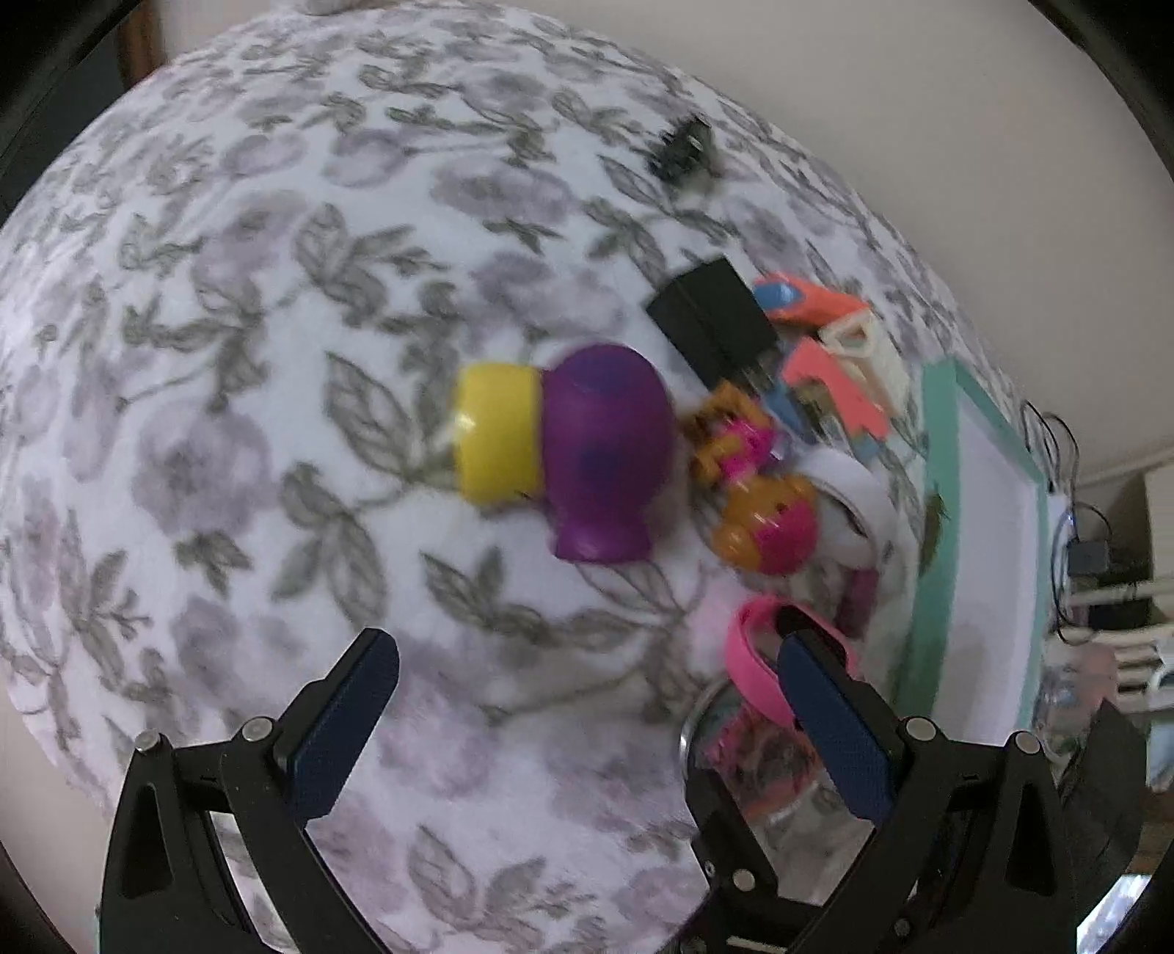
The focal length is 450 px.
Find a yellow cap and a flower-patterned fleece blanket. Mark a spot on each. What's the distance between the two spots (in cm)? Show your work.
Yellow cap: at (499, 398), depth ≈ 12.0 cm
Flower-patterned fleece blanket: at (250, 286), depth ≈ 14.1 cm
Offset in the image plane ≈ 14.1 cm
Depth offset = 14.1 − 12.0 = 2.1 cm
Distance = √(offset in the image plane² + depth offset²) = √(14.1² + 2.1²) = 14.3 cm
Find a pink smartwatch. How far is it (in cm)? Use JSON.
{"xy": [772, 617], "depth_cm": 17.0}
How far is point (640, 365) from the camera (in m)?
0.124
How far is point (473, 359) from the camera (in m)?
0.164
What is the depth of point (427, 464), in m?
0.153
